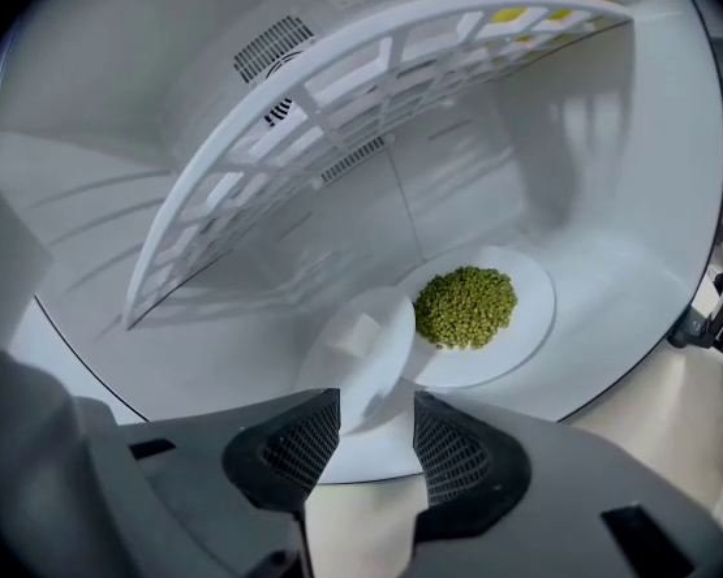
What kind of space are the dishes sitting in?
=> A white, smooth-walled enclosure
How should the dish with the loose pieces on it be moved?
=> Keep it level and move slowly
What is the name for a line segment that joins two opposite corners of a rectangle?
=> It is called a diagonal.
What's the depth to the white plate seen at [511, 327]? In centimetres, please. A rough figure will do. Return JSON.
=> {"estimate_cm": 11}
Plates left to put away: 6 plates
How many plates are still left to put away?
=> 6 plates
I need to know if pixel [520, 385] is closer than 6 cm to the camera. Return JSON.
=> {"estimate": false}
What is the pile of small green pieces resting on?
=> A white plate
